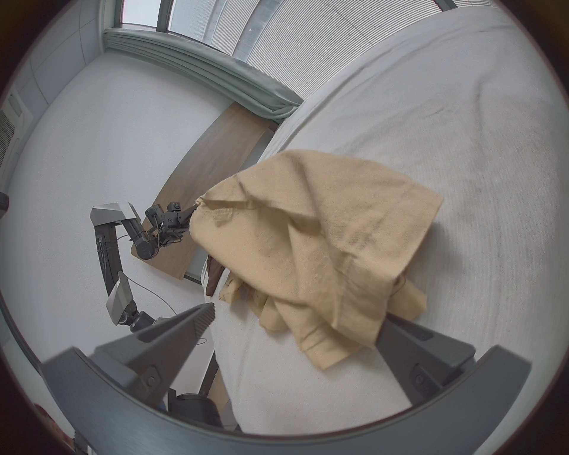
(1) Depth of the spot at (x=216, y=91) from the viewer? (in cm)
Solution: about 100.0 cm
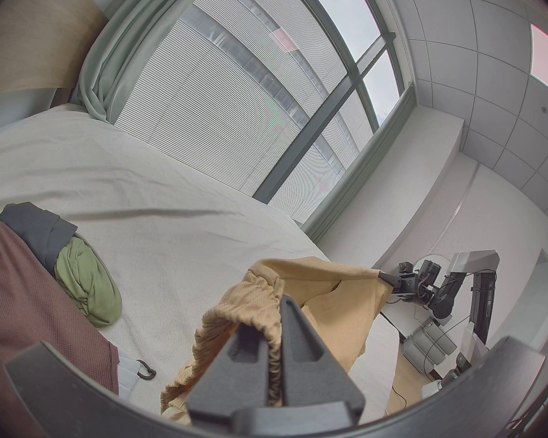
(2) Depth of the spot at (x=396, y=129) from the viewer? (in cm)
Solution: about 184.1 cm
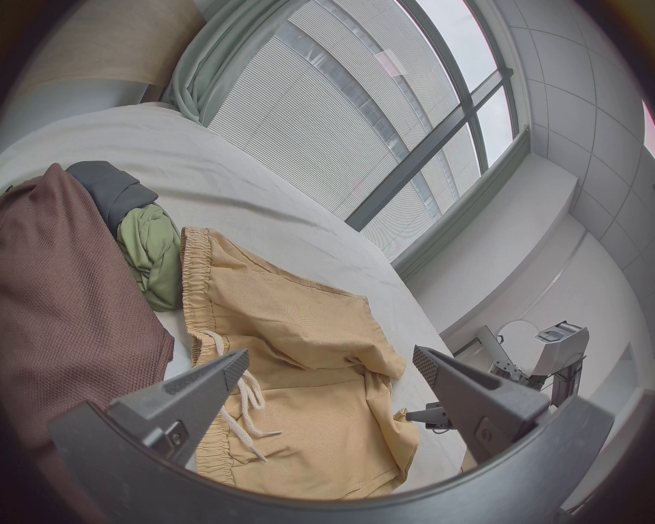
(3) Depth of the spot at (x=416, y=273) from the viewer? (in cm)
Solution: about 207.0 cm
